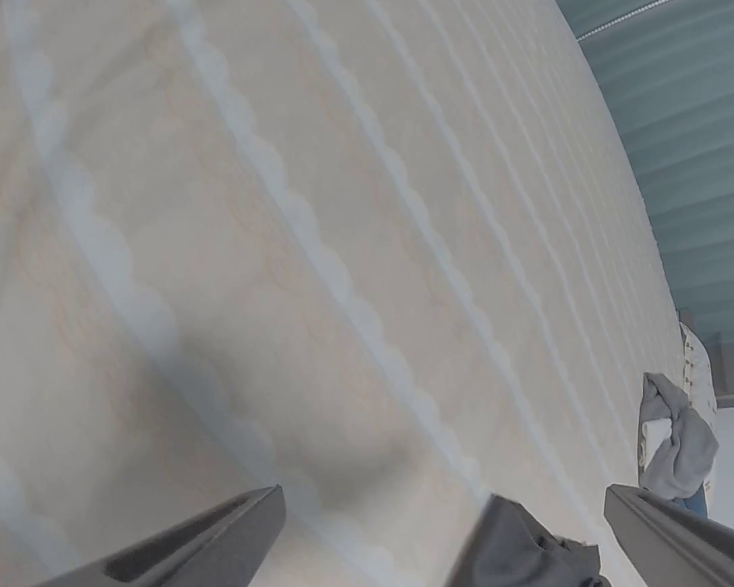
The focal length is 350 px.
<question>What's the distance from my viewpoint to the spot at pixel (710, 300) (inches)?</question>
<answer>45.2</answer>
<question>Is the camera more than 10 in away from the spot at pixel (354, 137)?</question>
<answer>no</answer>
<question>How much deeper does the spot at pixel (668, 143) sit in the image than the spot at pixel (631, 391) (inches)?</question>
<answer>21.6</answer>
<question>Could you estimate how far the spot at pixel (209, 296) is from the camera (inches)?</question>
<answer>5.1</answer>
